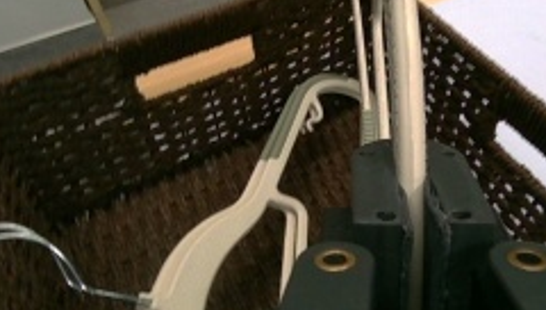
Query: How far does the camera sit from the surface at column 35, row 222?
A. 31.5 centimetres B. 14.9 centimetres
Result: A
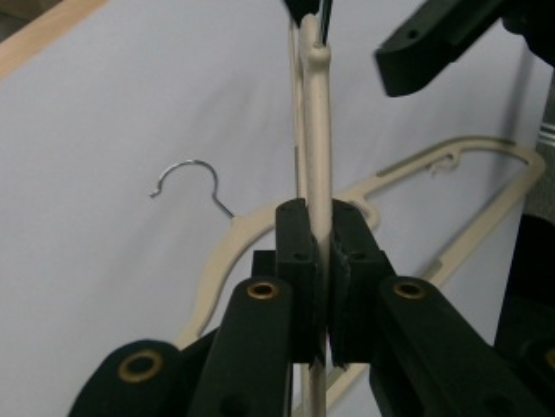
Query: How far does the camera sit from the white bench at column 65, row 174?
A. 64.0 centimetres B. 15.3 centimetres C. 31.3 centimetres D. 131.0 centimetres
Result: C
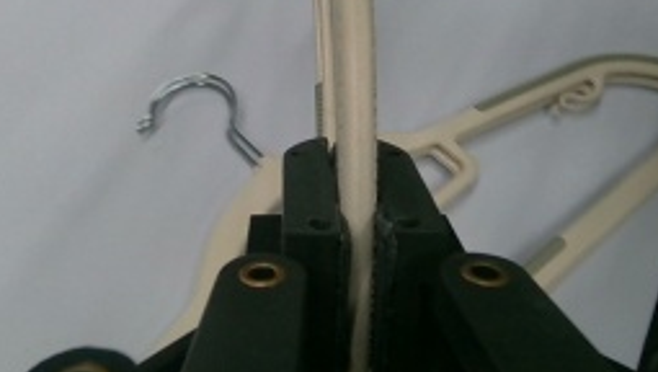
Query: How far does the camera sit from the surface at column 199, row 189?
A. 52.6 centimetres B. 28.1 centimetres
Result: B
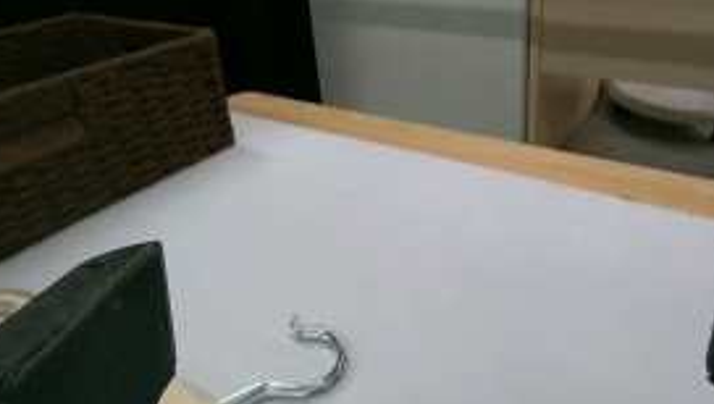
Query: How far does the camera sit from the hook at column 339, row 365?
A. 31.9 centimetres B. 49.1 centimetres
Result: A
